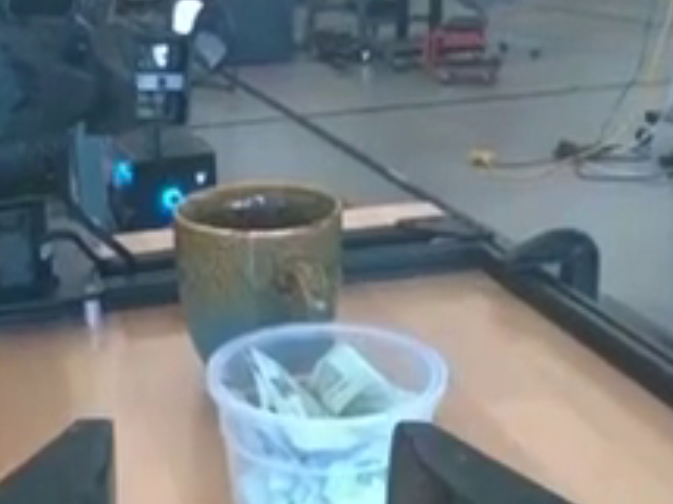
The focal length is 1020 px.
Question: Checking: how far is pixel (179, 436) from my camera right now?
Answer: 0.588 m

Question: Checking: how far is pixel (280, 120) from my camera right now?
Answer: 4.733 m

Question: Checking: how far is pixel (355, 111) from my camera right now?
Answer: 4.937 m

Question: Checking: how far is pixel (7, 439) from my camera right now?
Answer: 0.575 m

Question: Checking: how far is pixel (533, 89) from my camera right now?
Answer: 5.154 m

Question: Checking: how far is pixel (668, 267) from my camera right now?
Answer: 3.316 m

